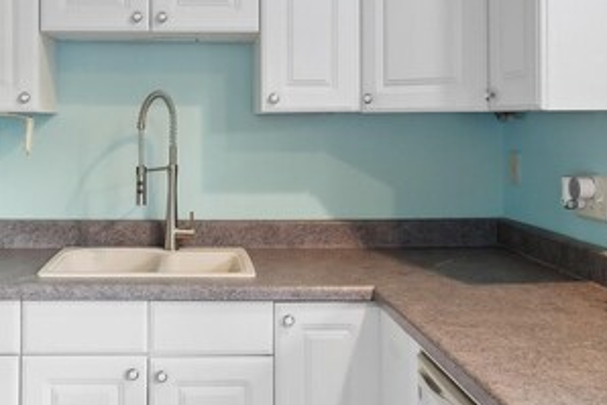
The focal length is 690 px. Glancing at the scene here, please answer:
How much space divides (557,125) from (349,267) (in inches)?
29.0

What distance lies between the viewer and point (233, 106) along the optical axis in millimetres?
2296

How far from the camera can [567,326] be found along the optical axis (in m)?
1.47

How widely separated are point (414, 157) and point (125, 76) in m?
1.02

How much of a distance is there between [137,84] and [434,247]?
114 cm

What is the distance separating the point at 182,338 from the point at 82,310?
0.86 ft

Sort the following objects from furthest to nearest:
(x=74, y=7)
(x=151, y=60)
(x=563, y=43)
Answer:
(x=151, y=60) → (x=74, y=7) → (x=563, y=43)

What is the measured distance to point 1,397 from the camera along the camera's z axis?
1.73 m

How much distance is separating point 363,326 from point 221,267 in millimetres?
556

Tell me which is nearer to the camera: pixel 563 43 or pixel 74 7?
pixel 563 43

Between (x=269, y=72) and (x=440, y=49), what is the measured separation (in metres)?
0.48

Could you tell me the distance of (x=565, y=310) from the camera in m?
1.61

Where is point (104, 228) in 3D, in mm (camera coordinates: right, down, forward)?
(-659, 86, 2249)

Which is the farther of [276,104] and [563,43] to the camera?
[276,104]

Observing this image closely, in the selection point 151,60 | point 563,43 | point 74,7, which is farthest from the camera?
point 151,60

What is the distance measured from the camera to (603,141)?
1877mm

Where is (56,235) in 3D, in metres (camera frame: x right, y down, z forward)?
(-0.82, 0.11, 2.23)

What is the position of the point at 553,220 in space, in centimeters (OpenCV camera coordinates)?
(73, 4, 216)

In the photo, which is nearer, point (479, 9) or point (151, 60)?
point (479, 9)

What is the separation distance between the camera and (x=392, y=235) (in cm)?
240

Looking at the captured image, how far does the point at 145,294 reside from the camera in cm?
175

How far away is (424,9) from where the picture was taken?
1.90m

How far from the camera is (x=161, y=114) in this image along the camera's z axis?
2.26 meters
